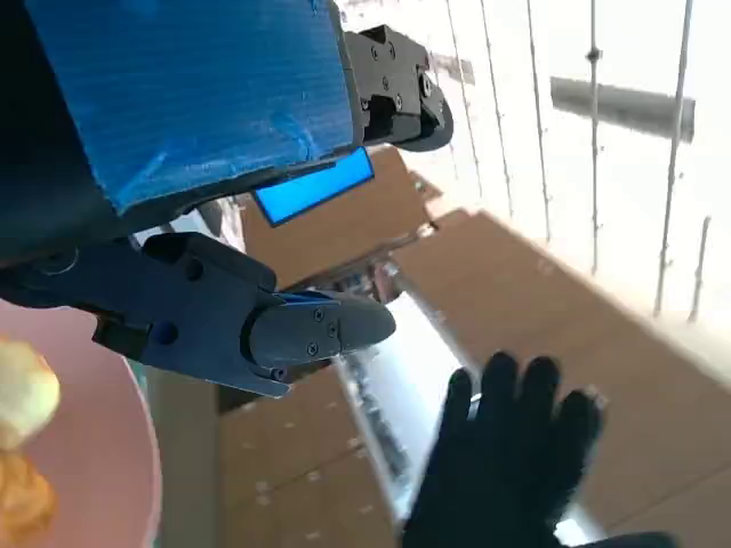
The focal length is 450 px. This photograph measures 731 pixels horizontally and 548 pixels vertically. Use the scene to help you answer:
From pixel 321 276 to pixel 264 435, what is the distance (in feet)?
4.95

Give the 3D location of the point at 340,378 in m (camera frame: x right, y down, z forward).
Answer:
(-0.134, 0.591, 2.607)

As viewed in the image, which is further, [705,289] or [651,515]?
[705,289]

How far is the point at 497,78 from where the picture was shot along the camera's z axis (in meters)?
3.64

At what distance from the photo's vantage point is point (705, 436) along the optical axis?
1.79 metres

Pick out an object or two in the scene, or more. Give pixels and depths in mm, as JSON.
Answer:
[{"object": "roll", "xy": [23, 394], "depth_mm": 237}]

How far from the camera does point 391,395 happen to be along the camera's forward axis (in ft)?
8.97

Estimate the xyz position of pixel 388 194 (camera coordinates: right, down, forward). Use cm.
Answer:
(21.5, -71.2, 388.2)

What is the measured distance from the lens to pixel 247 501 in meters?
2.08

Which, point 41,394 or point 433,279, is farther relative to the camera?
point 433,279

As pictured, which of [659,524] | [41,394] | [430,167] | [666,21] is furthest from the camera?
[430,167]

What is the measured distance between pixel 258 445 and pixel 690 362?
215.1 cm

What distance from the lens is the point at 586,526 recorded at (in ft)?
5.44

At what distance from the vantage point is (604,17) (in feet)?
8.46

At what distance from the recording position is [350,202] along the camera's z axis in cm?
378.6

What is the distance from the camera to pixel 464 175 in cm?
470.4

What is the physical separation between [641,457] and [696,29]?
203.6 cm

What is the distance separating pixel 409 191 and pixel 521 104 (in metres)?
1.12
